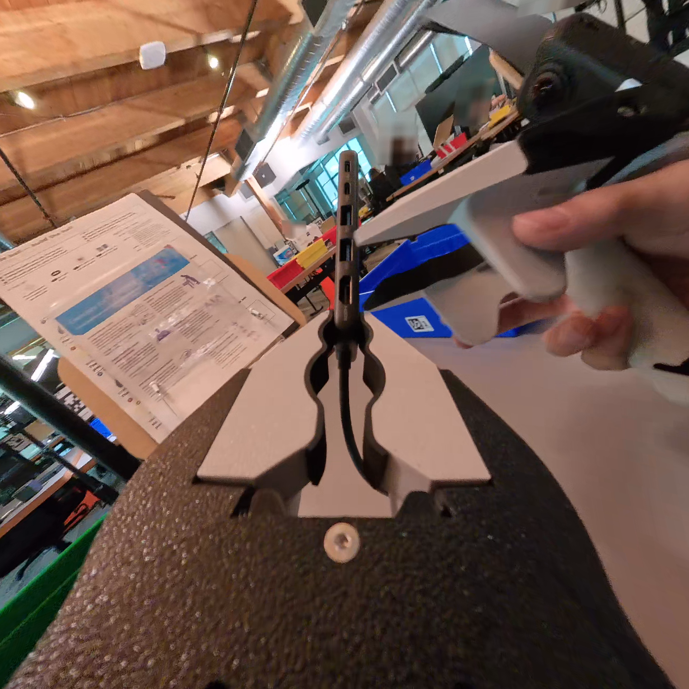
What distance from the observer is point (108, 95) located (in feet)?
11.040

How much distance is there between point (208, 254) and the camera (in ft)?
1.805

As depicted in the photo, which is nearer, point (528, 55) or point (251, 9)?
point (528, 55)

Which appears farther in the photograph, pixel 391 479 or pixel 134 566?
pixel 391 479

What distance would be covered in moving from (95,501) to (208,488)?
3.422 m

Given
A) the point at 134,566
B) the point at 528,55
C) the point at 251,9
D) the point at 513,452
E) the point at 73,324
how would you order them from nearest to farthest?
the point at 134,566 → the point at 513,452 → the point at 73,324 → the point at 528,55 → the point at 251,9

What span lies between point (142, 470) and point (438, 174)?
3.893m

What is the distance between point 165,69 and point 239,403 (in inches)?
208.62

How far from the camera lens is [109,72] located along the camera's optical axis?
313.6cm

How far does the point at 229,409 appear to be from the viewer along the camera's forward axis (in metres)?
0.081

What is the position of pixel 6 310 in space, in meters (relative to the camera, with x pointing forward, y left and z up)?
(4.428, 5.170, 0.519)

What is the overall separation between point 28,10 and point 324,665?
13.744 ft

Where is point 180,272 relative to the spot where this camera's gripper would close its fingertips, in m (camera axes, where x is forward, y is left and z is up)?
(0.371, 0.297, 0.116)

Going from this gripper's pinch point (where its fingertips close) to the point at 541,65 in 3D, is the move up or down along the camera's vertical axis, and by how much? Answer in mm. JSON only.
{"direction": "up", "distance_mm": 139}

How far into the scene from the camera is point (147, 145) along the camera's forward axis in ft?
15.189

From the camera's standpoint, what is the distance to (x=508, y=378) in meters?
0.294

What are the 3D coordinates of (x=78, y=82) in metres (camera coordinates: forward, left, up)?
(3.011, 2.775, 2.726)

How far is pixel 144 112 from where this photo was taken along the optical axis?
3.679 metres

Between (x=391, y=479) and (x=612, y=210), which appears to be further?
(x=612, y=210)

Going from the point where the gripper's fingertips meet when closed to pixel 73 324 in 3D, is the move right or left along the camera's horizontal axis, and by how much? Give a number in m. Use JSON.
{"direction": "left", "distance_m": 0.423}

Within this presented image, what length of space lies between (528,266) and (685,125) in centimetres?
8.6

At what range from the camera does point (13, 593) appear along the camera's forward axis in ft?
7.954

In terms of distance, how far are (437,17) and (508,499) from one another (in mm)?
1177

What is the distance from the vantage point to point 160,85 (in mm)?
3720

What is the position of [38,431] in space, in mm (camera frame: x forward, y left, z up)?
(3078, 3254, -927)

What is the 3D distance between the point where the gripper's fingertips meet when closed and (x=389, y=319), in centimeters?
33.3

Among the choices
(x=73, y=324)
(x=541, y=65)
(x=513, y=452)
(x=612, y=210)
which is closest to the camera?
(x=513, y=452)
